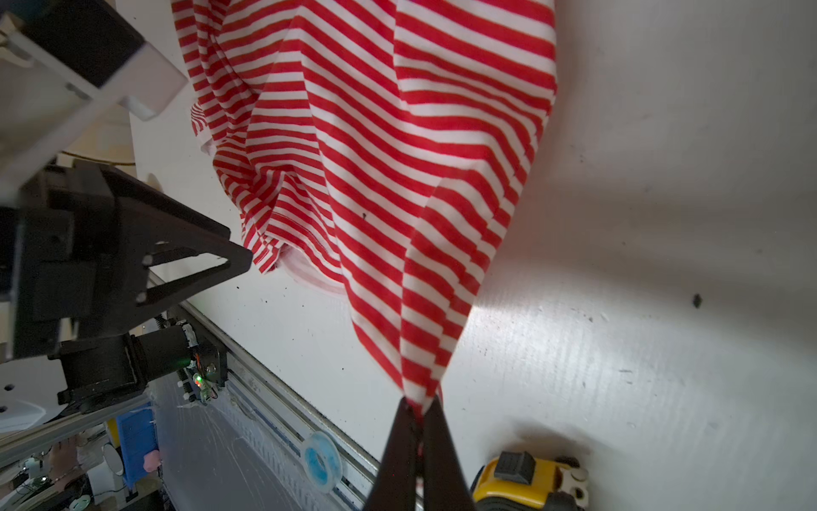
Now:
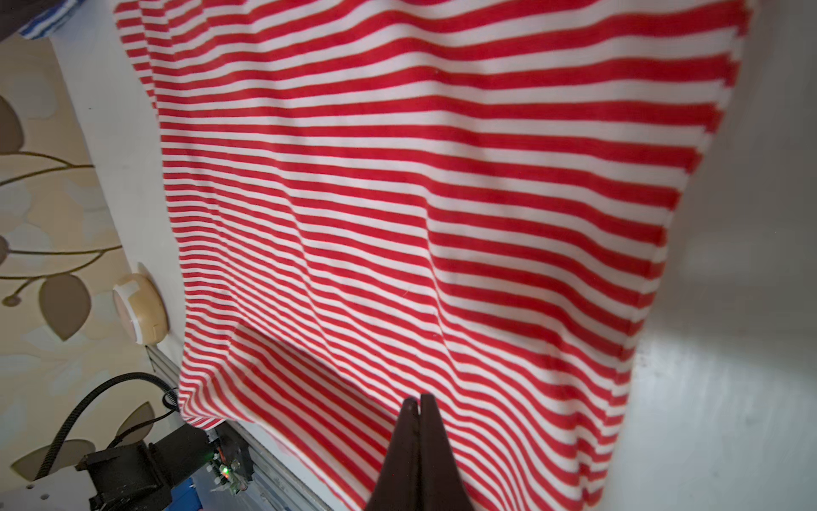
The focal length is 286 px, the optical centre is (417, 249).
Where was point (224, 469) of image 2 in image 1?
[197, 377]
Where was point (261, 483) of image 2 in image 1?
[233, 388]
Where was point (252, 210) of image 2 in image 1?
hidden
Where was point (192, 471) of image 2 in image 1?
[168, 371]
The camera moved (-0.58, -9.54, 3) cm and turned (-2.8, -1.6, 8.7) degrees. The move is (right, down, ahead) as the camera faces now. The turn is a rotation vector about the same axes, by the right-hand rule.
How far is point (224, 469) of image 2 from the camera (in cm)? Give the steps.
In image 1: (197, 377)
Lens distortion: small, but non-square pixels can throw off triangulation
Estimated depth ≈ 42.0 cm
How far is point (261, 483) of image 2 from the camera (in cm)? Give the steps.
In image 1: (233, 388)
Lens distortion: small, but non-square pixels can throw off triangulation
Estimated depth ≈ 38.3 cm
